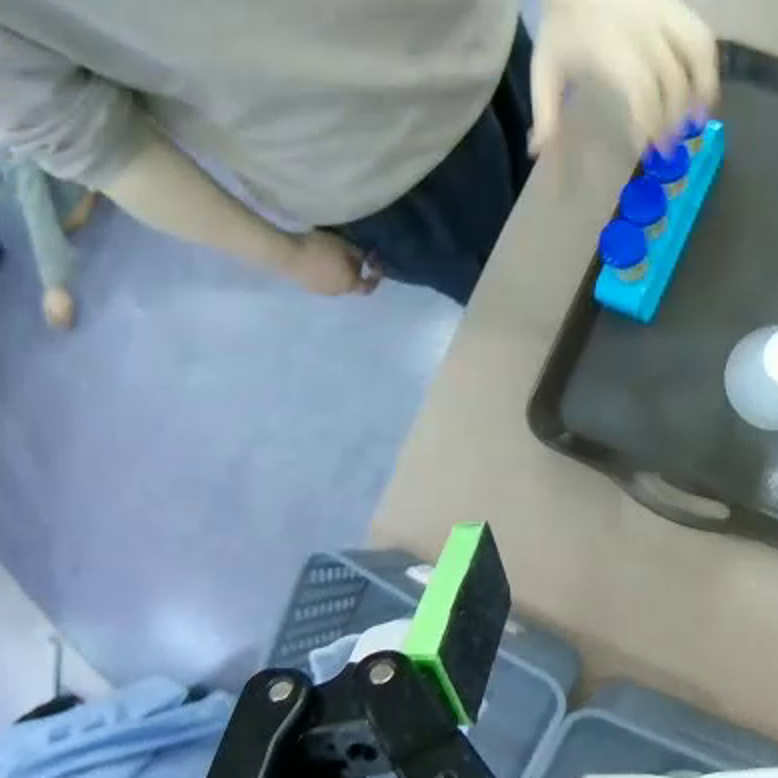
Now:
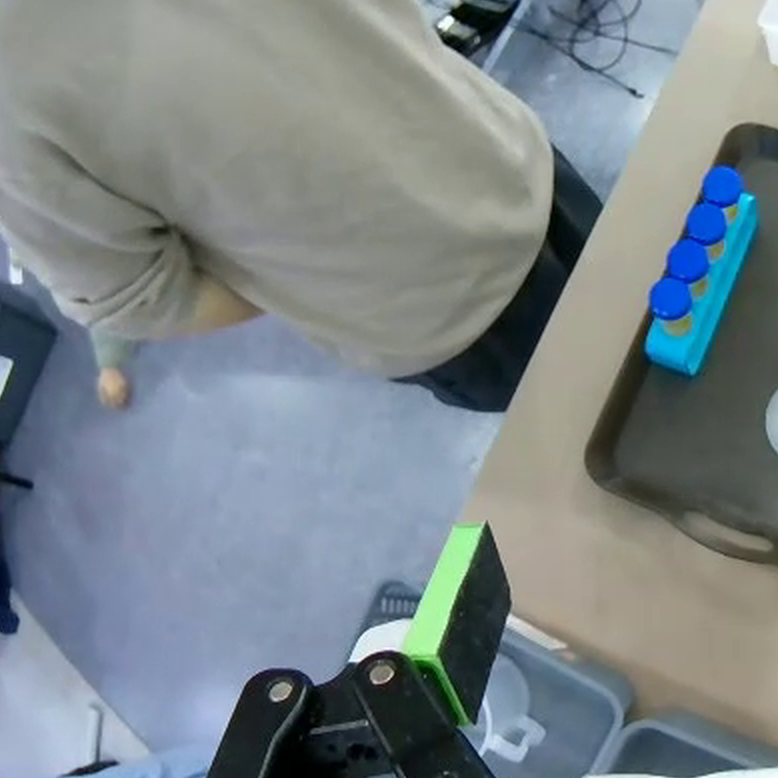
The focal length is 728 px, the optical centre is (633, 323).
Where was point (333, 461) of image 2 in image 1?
[279, 377]
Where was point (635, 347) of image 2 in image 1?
[583, 289]
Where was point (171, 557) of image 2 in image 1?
[120, 480]
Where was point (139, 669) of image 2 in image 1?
[93, 597]
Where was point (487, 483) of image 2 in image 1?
[422, 434]
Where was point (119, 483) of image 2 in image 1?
[67, 406]
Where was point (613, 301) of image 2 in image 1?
[560, 234]
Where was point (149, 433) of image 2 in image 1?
[95, 352]
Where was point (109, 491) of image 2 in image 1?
[57, 414]
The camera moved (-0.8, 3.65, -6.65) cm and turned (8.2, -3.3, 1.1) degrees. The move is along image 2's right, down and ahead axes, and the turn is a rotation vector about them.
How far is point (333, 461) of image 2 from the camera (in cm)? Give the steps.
Match in image 1: (279, 377)
Lens distortion: too large to triangulate
Depth ≈ 170.8 cm
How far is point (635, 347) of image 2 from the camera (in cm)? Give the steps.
Match in image 1: (583, 289)
Lens distortion: small
Corrected for the turn = (583, 289) rotated by (-8.2, 3.3, -1.1) degrees = (625, 394)
Parallax in y = 394 - 347 = 47 px
Pixels from centre = 394 - 323 = 71 px
Depth = (focal length * move down - pixels from centre * move ahead) / parallax = (728 * 3.65 - 71 * (-6.65)) / 47 = (2657.2 - (-472.15)) / 47 = 3129.35 / 47 = 66.6 cm
